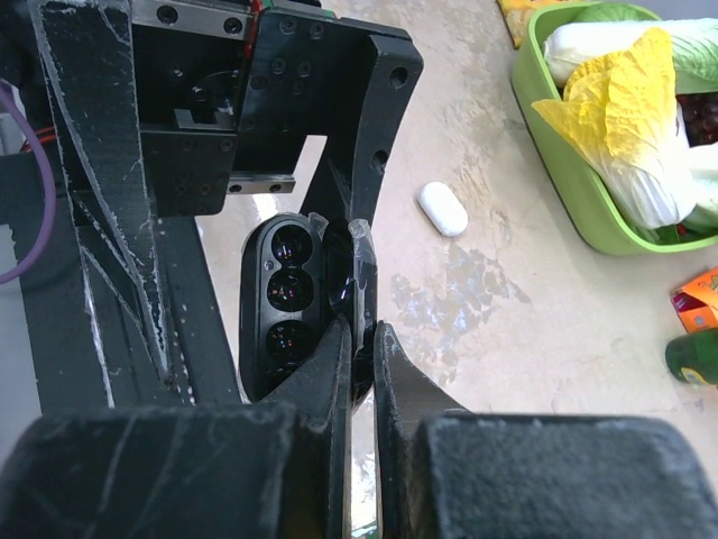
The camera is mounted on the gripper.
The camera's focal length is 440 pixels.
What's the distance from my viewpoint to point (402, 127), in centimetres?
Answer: That's 54 centimetres.
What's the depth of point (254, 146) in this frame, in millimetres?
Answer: It's 191 millimetres away.
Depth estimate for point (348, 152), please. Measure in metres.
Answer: The camera is 0.17 metres from point (348, 152).
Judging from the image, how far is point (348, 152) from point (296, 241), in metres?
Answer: 0.05 metres
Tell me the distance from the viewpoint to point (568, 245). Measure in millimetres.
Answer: Around 561 millimetres.
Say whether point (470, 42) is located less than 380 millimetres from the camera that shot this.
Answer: Nope.
